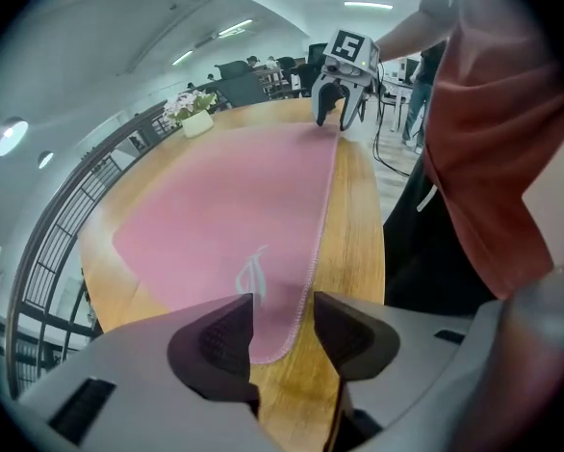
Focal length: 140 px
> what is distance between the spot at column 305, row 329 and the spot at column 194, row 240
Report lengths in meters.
Approx. 0.157 m
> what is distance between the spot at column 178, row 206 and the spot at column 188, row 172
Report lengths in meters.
Approx. 0.114 m
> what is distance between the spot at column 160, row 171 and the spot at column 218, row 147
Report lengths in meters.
Approx. 0.204 m
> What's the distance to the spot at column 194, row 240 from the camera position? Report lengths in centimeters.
Approx. 16.6 cm
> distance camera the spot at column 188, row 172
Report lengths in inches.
Approx. 11.0 in
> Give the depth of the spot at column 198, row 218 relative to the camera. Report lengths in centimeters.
Approx. 18.8 cm
